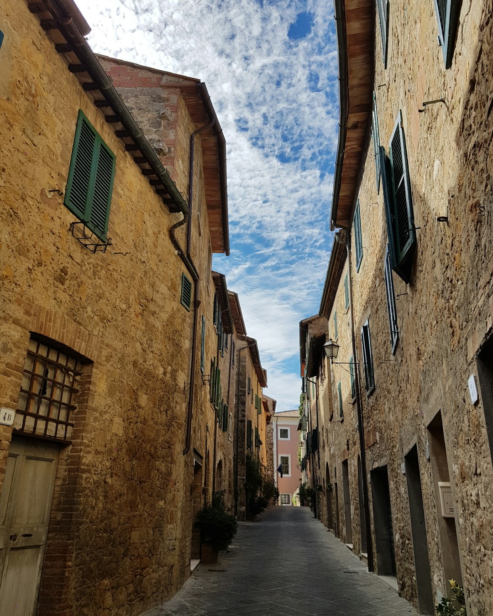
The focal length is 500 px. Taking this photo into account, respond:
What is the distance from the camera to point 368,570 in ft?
31.6

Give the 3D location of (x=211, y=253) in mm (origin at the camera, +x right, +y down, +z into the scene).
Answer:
(-973, -1532, 13844)

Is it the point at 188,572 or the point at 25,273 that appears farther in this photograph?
the point at 188,572

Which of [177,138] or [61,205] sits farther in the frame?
[177,138]

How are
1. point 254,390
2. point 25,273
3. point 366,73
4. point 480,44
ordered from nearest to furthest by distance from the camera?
point 480,44, point 25,273, point 366,73, point 254,390

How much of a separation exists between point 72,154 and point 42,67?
84 cm

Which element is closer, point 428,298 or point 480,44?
point 480,44

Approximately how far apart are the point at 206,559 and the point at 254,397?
19097 millimetres

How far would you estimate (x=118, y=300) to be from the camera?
20.2 ft

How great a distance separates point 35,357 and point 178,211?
14.7 feet

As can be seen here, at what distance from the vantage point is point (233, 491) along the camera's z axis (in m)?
21.7

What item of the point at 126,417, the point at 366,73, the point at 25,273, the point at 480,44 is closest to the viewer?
the point at 480,44

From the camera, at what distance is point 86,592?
199 inches

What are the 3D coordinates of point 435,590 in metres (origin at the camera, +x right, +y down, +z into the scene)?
(2.05, 3.07, 5.41)

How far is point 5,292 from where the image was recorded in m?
4.05

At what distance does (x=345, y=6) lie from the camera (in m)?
7.45

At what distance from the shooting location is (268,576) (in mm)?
9250

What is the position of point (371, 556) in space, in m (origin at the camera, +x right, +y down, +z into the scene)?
(2.40, 4.79, 9.56)

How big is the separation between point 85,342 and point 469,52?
4265 millimetres

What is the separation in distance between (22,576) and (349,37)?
8.28 meters

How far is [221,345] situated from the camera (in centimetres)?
1627

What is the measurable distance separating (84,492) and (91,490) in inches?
7.4

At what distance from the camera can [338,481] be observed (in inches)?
611
